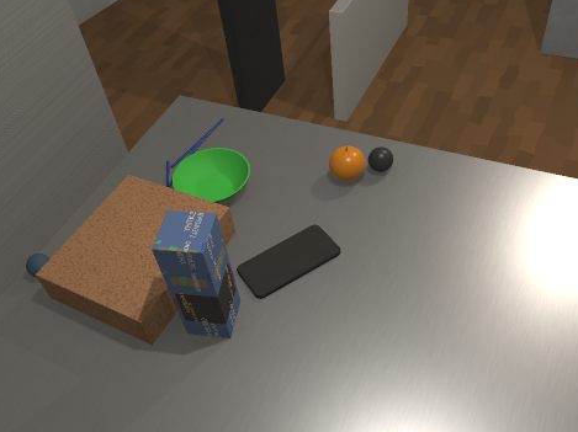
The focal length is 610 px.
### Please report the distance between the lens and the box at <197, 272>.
759 mm

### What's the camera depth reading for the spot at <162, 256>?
746 mm

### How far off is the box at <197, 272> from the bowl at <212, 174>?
376 mm

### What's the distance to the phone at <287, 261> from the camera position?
943 mm

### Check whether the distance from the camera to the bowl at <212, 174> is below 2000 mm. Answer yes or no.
Yes

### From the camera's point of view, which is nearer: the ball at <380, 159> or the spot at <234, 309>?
The spot at <234, 309>

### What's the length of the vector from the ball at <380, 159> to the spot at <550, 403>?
460 mm

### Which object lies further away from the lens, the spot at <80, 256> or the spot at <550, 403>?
The spot at <80, 256>

